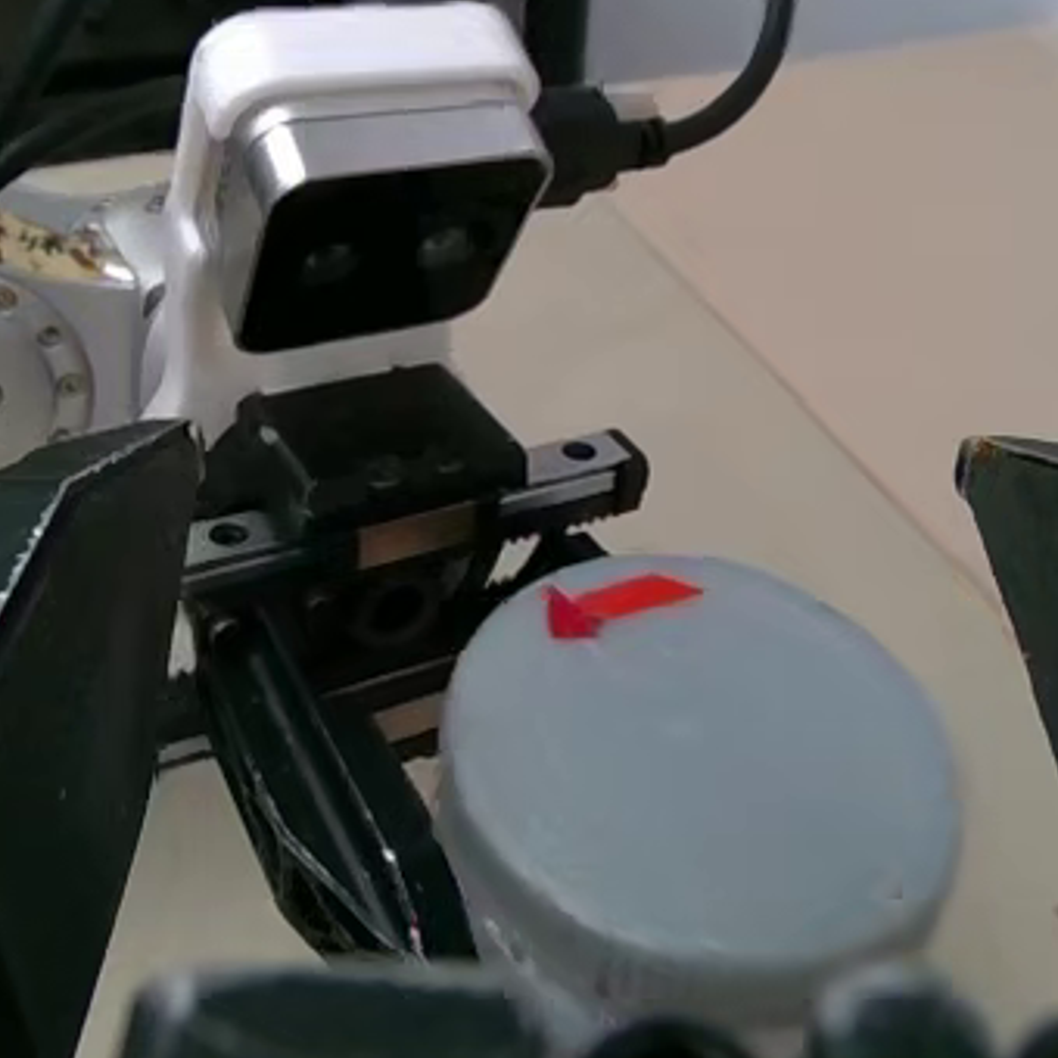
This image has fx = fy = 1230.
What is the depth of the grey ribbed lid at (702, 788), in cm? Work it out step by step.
True size: about 4.4 cm
Endpoints: (441, 755), (957, 822)
Size in pixels = sqrt((957 - 441)^2 + (822 - 755)^2) = 520 px
Distance = focal length * true size / size in pixels = 1230 * 4.4 / 520 = 10.4 cm
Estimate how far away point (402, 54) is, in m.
0.160
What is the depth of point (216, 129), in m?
0.156
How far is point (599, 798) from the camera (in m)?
0.104
